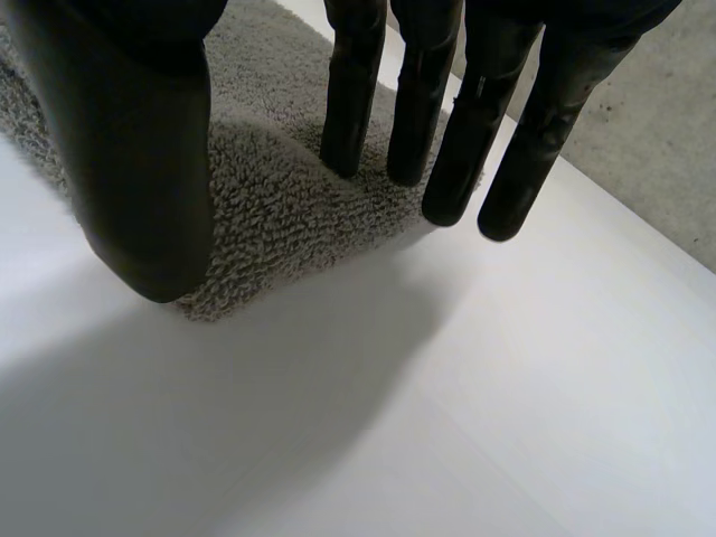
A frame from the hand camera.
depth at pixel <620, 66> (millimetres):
531
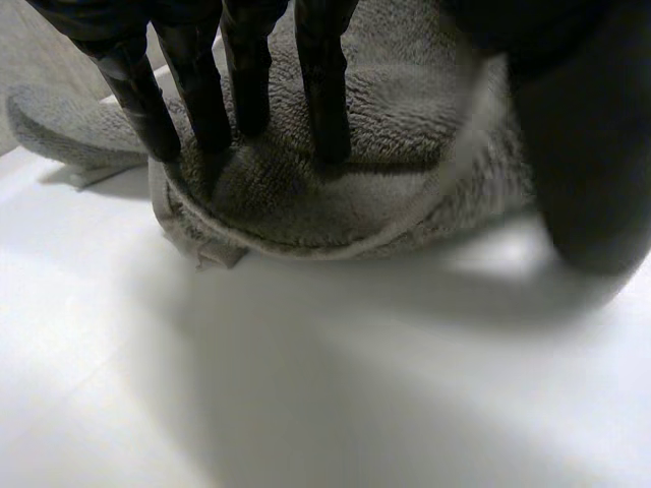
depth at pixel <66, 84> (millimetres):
559
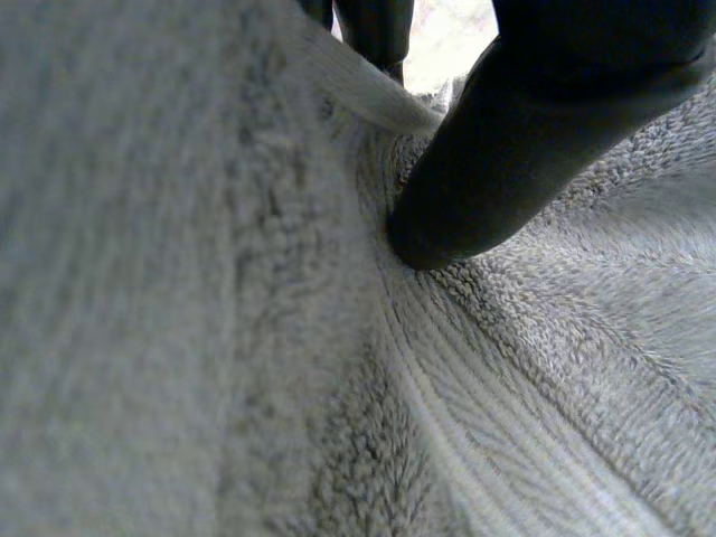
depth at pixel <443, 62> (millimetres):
720
